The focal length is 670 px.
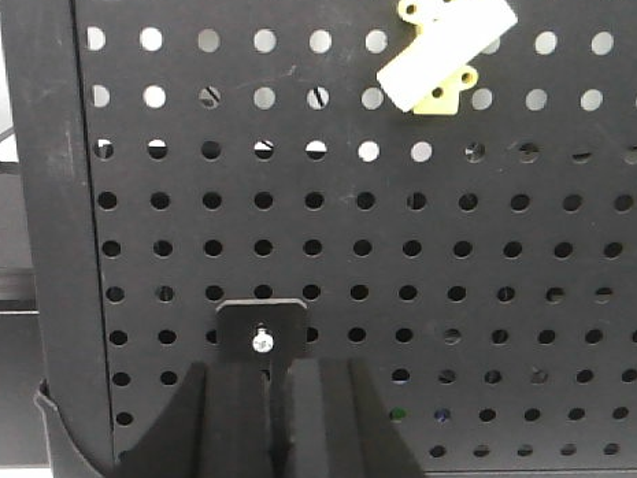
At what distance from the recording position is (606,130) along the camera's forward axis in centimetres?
20.5

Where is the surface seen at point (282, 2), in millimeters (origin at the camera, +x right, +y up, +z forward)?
(-10, 64, 184)

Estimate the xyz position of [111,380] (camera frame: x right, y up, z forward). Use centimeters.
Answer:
(-6.9, -4.7, 22.2)

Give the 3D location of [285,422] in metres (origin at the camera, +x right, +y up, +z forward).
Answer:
(-0.005, -0.025, 0.094)

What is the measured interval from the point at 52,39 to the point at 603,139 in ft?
0.525

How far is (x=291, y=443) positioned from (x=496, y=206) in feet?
0.457

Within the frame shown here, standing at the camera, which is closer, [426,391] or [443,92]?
[443,92]

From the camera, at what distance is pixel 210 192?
7.89 inches

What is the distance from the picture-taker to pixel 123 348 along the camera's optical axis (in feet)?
0.715

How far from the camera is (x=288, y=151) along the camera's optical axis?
0.198 meters

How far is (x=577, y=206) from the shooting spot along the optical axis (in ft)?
0.700

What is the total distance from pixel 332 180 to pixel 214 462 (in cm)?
12.9

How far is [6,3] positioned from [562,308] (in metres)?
0.188

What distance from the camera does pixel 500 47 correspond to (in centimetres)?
19.3

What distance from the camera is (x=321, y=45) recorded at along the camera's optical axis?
0.623 feet

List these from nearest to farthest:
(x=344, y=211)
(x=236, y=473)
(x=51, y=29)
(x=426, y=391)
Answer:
(x=236, y=473) → (x=51, y=29) → (x=344, y=211) → (x=426, y=391)

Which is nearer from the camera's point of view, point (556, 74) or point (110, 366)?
point (556, 74)

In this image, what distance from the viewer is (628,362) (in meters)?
0.234

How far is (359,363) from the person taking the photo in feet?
0.349

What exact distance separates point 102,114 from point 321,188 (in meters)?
0.067

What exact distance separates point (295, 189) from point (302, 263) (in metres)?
0.024

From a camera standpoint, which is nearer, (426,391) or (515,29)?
(515,29)

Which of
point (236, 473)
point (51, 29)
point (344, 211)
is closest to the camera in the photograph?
point (236, 473)
